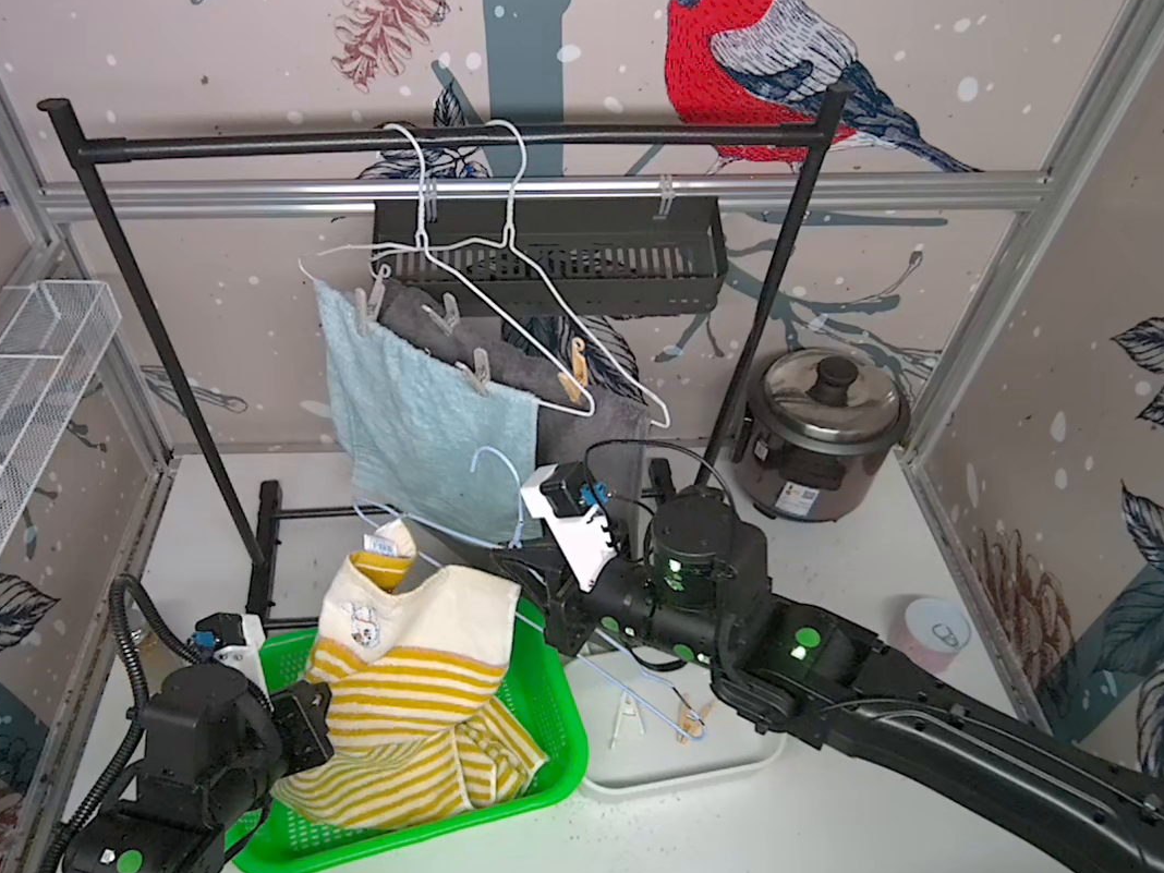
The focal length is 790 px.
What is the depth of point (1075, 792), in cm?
43.6
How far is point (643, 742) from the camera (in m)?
0.919
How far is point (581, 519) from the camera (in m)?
0.554
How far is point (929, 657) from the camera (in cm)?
95.1
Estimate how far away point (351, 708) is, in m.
0.752
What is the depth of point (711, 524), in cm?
51.4
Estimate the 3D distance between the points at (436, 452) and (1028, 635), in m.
0.792
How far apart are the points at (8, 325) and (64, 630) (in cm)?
39.9
